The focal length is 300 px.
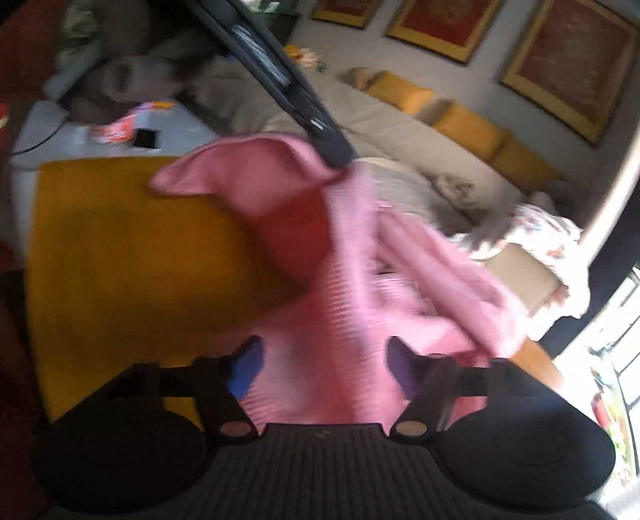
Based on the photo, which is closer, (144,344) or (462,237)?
(144,344)

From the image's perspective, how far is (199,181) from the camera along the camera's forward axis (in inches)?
10.05

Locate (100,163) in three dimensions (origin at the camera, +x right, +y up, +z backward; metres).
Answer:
(-0.242, 0.118, -0.242)

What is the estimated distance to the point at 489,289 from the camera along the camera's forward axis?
30.0 cm

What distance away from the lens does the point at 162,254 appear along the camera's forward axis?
20.0 cm

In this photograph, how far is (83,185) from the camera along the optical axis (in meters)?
0.204

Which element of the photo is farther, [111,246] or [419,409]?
[111,246]

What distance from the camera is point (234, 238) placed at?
25.2cm

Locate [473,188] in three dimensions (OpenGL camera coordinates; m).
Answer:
(0.709, 0.396, -1.255)

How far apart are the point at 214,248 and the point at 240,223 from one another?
0.048 meters

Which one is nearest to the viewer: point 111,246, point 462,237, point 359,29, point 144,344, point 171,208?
point 144,344

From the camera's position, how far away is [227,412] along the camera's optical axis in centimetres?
6.3

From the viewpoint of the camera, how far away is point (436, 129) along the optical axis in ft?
4.886

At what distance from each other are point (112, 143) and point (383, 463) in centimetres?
73.1

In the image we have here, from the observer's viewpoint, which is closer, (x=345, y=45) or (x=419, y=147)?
(x=419, y=147)

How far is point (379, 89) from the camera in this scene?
1.680m

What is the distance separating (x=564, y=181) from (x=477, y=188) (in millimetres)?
504

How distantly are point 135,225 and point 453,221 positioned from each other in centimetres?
106.9

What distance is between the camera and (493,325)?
9.89 inches

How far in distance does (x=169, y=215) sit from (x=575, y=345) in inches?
75.49

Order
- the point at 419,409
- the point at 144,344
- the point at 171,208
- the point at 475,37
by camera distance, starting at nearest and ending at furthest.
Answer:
the point at 419,409
the point at 144,344
the point at 171,208
the point at 475,37

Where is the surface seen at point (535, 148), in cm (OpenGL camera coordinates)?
(117.0, 68.3, -124.3)

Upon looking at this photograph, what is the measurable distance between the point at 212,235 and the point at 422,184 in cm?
117.0
